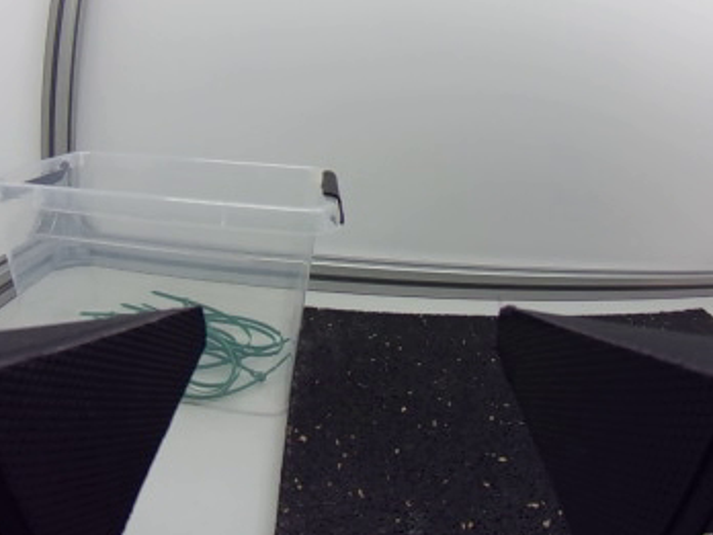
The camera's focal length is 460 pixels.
Checking: how far is the point at (210, 265) from my camera right now?

From the viewpoint of this photo, the point at (210, 265) is 29.9 centimeters away.

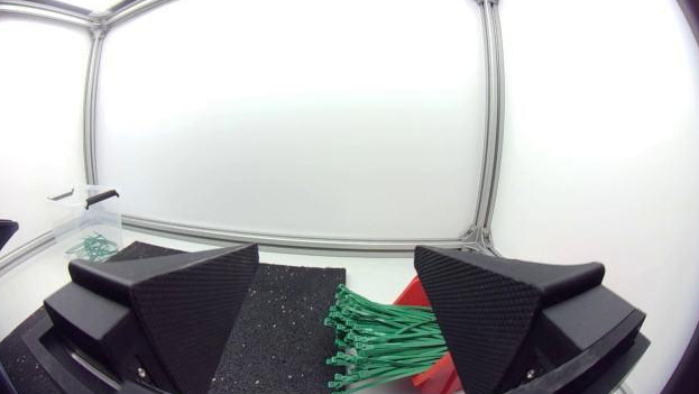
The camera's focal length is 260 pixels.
Checking: how far is the point at (233, 228) from my camera right now?

From the viewpoint of this photo, the point at (233, 228) is 66.1 centimeters away.

